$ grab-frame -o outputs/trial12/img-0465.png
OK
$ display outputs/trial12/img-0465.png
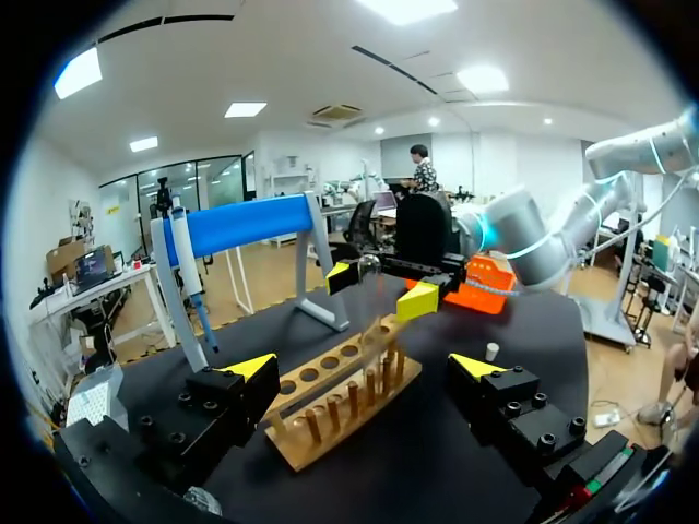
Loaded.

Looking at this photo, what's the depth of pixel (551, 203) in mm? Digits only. 3383
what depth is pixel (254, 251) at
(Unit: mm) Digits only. 4232
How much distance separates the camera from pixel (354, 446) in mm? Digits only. 223
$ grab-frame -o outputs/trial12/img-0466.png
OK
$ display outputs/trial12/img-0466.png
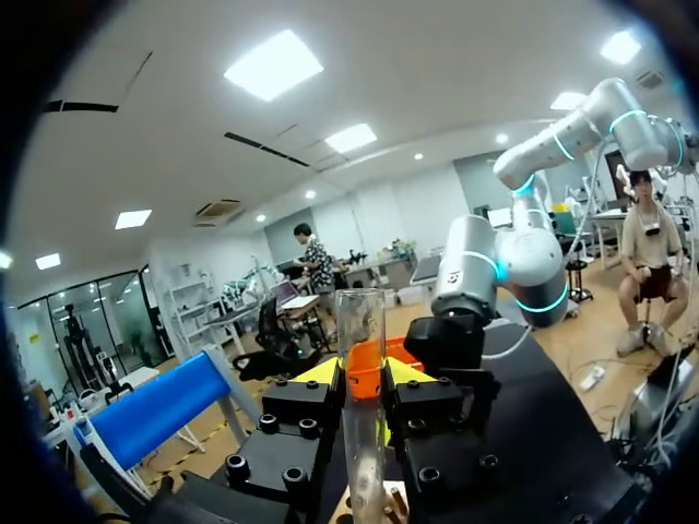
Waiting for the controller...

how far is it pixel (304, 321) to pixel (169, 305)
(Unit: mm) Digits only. 2882
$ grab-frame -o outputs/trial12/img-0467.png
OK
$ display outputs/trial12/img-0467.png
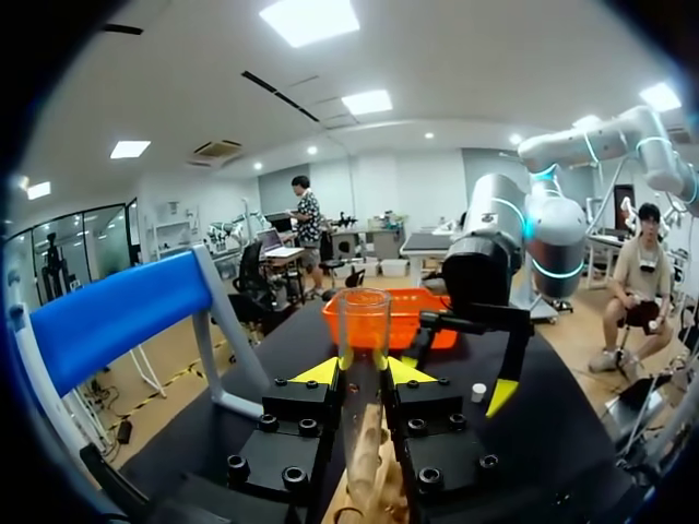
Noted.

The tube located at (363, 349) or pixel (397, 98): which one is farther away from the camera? pixel (397, 98)
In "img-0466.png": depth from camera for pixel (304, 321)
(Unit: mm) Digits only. 3035
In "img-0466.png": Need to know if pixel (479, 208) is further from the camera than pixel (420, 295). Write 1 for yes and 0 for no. 1
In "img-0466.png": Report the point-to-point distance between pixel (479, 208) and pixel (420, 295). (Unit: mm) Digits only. 2619
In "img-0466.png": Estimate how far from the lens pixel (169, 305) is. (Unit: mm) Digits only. 3274
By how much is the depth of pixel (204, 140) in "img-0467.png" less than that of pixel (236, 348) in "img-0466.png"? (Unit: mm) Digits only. 1142
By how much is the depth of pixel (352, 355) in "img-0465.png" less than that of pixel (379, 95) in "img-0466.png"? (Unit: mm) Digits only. 1665
